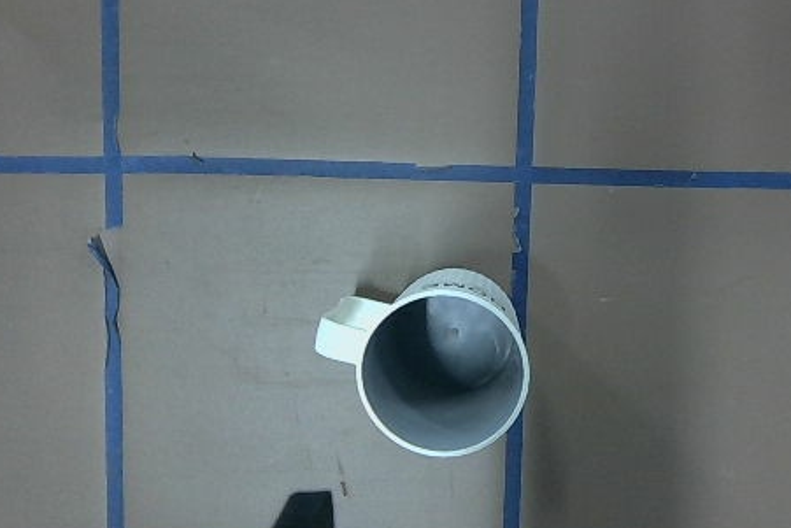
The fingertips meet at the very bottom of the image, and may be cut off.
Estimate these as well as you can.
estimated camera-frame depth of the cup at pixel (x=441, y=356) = 49.0 cm
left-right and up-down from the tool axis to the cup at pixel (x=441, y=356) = left 5.6 cm, down 6.0 cm
